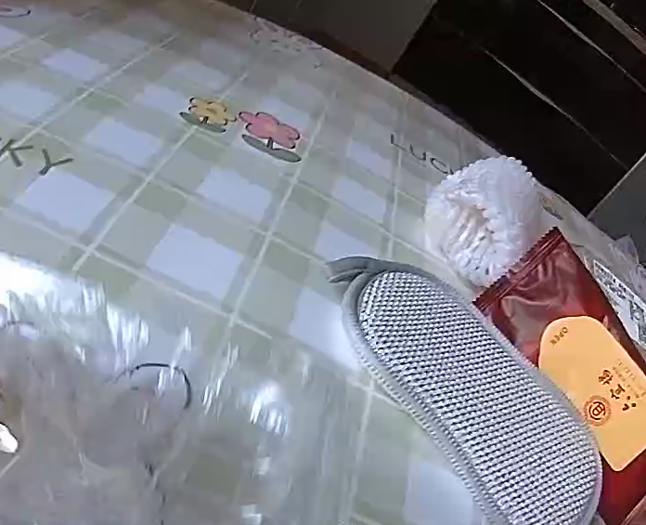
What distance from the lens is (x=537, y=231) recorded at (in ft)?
1.126

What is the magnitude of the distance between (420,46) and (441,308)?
1921mm

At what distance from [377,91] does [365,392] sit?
0.365 m

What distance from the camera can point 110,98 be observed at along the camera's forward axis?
0.309 m

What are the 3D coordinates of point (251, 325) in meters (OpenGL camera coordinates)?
(-0.029, -0.026, -0.231)

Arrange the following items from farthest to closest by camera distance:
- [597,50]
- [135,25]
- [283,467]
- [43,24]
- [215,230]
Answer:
[597,50], [135,25], [43,24], [215,230], [283,467]

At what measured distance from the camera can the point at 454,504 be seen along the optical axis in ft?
0.713

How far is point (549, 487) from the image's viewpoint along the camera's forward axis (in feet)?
0.741

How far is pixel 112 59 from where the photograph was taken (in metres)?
0.346

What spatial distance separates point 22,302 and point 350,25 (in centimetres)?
208.2

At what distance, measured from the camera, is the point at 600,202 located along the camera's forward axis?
6.559 feet

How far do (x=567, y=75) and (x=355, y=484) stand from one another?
201.3 centimetres

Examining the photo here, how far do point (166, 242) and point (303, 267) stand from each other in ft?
0.222

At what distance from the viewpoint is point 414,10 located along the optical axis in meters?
1.920

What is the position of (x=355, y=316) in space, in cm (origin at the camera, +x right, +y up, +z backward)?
(1.4, -2.3, -24.3)

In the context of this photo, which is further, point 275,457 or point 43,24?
point 43,24

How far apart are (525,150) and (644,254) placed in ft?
2.005

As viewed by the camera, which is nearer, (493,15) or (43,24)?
(43,24)

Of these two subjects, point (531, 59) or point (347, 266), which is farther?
point (531, 59)

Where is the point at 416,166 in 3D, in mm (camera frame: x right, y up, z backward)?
(72, 75, -437)

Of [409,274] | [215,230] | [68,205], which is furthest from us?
[409,274]

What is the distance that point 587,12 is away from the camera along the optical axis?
169.9cm

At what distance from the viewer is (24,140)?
24.9 cm
